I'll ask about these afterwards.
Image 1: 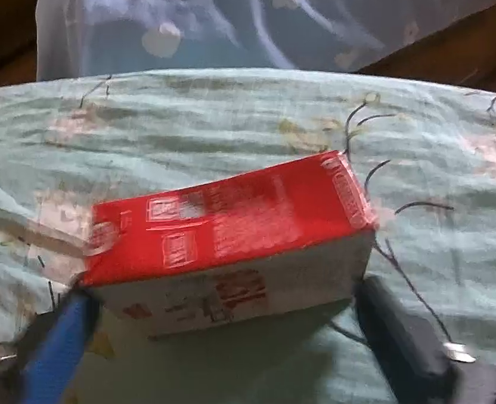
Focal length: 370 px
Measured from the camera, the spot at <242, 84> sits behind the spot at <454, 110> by 43mm.
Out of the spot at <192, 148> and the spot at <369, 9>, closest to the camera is the spot at <192, 148>.
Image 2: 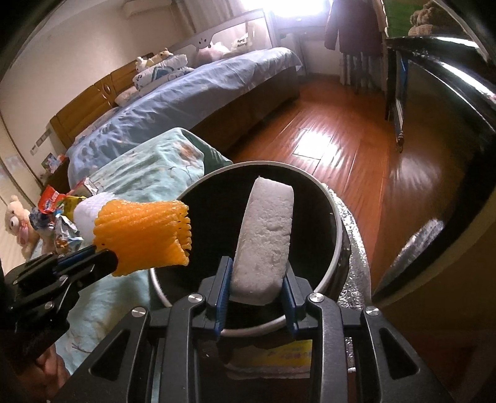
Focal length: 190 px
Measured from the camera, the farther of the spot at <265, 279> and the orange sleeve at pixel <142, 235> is the orange sleeve at pixel <142, 235>.
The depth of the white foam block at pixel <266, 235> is 107mm.
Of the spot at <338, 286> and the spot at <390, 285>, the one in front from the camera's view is the spot at <338, 286>.
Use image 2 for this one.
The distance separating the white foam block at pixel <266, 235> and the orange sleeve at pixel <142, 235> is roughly 85mm.
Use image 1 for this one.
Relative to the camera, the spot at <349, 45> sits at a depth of 434mm.
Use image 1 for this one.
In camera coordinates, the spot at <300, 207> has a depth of 104mm.
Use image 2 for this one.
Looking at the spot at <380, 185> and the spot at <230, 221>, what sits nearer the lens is the spot at <230, 221>.
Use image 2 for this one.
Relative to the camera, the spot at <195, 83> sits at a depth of 715mm.
